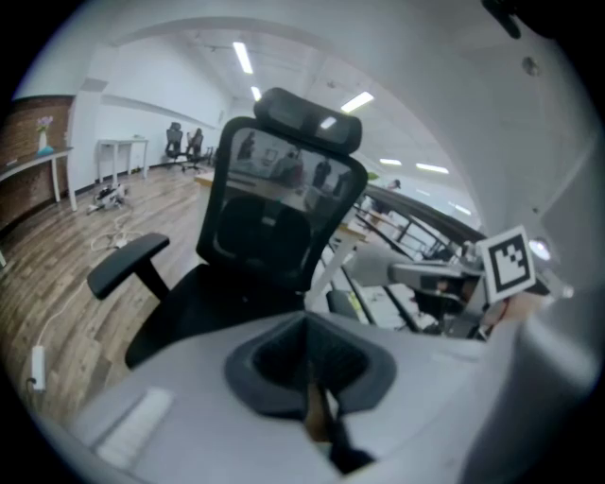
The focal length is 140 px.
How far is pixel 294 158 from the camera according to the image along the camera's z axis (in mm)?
422

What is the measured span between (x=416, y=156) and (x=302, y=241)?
5.731 meters

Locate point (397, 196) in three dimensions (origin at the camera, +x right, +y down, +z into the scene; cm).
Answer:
(48.1, -23.8, 63.1)

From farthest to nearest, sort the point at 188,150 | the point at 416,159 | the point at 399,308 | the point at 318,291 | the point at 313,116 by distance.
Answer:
the point at 416,159, the point at 188,150, the point at 318,291, the point at 399,308, the point at 313,116

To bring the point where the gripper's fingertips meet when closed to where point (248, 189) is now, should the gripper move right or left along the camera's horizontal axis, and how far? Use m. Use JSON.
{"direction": "left", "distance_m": 0.186}

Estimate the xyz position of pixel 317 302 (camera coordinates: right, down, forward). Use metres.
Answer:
(0.108, 0.473, 1.059)

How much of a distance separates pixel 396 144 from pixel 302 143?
5.387 m

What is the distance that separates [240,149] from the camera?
0.395m

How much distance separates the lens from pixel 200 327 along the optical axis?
1.040 ft

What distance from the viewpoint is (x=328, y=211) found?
0.475m

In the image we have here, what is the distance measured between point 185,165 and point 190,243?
3.560m

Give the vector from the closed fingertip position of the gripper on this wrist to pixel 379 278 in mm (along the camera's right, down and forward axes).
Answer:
(117, 5, 103)

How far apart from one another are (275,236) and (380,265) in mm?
347

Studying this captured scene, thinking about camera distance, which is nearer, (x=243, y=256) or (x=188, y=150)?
(x=243, y=256)

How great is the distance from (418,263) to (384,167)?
6.695 metres

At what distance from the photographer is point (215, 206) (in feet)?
1.386

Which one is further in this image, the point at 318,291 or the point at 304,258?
the point at 318,291

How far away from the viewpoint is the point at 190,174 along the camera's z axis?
9.051ft

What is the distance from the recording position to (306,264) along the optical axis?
0.514m

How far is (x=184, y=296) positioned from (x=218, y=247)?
0.203 m

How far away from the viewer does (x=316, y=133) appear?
1.313 ft

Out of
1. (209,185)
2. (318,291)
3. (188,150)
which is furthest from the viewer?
(188,150)

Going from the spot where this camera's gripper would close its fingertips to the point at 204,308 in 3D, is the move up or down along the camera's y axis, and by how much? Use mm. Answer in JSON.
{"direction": "down", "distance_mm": 153}

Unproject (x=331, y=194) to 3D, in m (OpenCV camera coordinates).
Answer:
(0.095, -0.164, 0.463)

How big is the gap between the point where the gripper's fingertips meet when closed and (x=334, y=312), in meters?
0.268

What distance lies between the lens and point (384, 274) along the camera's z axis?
20.7cm

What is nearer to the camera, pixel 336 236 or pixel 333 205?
pixel 333 205
